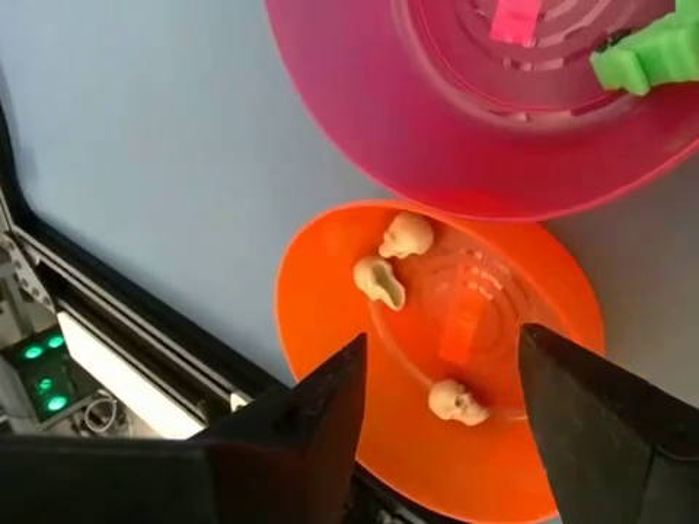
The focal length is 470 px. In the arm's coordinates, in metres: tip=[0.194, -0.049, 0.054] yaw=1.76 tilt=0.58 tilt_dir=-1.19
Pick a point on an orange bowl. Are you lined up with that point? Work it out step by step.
Orange bowl: at (495, 275)
Spot straight below the gripper: (524, 251)
Offset right in the image ≈ -0.008 m
Offset up in the image ≈ -0.012 m
Image right, in the arm's axes = (cos(yaw), sin(yaw)) = (cos(1.76), sin(1.76)) = (-0.188, 0.982)
Image up, in the arm's axes = (-sin(yaw), cos(yaw)) = (-0.982, -0.188)
Move = offset right × image right + offset up × image up = -0.008 × (-0.188, 0.982) + (-0.012) × (-0.982, -0.188) = (0.013, -0.006) m
Target = tip + move = (0.194, -0.049) + (0.013, -0.006) = (0.207, -0.055) m
Length of the move = √(0.013² + (-0.006)²) = 0.014 m
Lined up (within 0.02 m)? 0.014 < 0.02, so yes
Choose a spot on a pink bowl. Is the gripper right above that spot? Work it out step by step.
Pink bowl: at (476, 121)
Spot straight below the gripper: (524, 251)
Offset right in the image ≈ -0.019 m
Offset up in the image ≈ 0.041 m
Image right, in the arm's axes = (cos(yaw), sin(yaw)) = (cos(1.76), sin(1.76)) = (-0.188, 0.982)
Image up, in the arm's axes = (-sin(yaw), cos(yaw)) = (-0.982, -0.188)
Move = offset right × image right + offset up × image up = -0.019 × (-0.188, 0.982) + 0.041 × (-0.982, -0.188) = (-0.037, -0.026) m
Target = tip + move = (0.194, -0.049) + (-0.037, -0.026) = (0.157, -0.075) m
Length of the move = √((-0.037)² + (-0.026)²) = 0.045 m
Lined up (within 0.02 m)? 0.045 ≥ 0.02, so no
